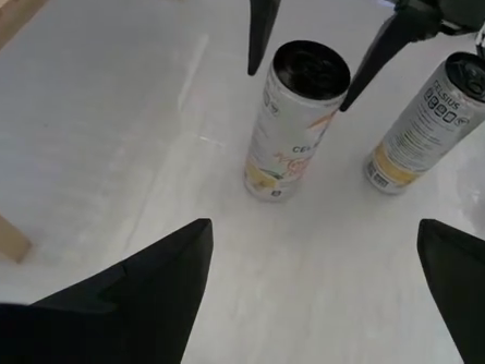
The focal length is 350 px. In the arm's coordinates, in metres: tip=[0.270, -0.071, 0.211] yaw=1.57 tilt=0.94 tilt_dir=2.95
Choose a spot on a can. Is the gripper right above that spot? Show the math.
Can: at (307, 80)
Going straight down, the gripper lands at: (227, 334)
Offset right in the picture ≈ 0.023 m
Offset up in the picture ≈ 0.134 m
Picture right, in the arm's axes = (cos(yaw), sin(yaw)) = (cos(1.57), sin(1.57)) = (0.001, 1.000)
Picture up, in the arm's axes = (-sin(yaw), cos(yaw)) = (-1.000, 0.001)
Move = offset right × picture right + offset up × picture up = 0.023 × (0.001, 1.000) + 0.134 × (-1.000, 0.001) = (-0.134, 0.023) m
Target = tip + move = (0.270, -0.071) + (-0.134, 0.023) = (0.136, -0.048) m
Length of the move = √((-0.134)² + 0.023²) = 0.136 m
Lined up (within 0.02 m)? 0.136 ≥ 0.02, so no
